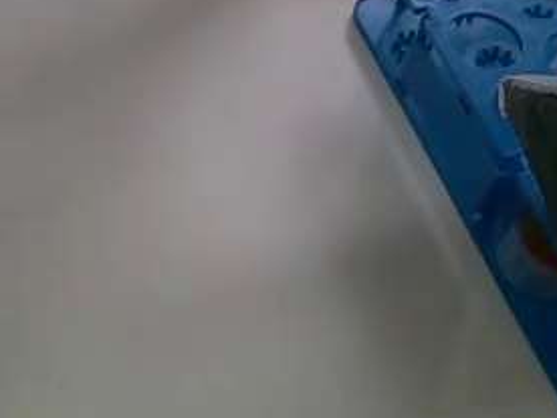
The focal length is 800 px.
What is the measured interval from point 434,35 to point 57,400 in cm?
18.1

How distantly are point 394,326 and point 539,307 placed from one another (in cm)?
4.8

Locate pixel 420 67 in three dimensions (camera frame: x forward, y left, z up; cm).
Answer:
(31.8, -5.6, 5.6)

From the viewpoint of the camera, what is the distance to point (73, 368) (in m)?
0.258

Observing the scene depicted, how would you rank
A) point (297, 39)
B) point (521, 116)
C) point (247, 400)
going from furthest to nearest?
point (297, 39), point (247, 400), point (521, 116)

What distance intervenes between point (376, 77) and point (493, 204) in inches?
3.33

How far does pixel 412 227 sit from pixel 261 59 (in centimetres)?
9.6

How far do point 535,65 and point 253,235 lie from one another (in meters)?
0.116

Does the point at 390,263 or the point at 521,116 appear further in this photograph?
the point at 390,263

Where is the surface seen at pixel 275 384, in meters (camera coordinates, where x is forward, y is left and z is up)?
(0.270, 0.002, -0.057)

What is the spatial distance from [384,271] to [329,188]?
0.038 m

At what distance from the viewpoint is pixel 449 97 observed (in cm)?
30.4

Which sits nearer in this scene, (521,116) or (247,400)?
(521,116)

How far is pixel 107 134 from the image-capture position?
30.8cm

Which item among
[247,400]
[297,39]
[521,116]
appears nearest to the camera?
[521,116]

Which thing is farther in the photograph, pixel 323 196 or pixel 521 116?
pixel 323 196

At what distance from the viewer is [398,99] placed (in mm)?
336

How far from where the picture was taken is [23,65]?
1.039 ft

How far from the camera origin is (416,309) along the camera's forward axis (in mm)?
292

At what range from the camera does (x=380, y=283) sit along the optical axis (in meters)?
0.295

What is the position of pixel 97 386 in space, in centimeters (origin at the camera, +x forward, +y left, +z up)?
(25.7, 5.8, -5.6)

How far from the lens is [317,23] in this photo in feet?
1.176

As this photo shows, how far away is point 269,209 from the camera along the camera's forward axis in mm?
303
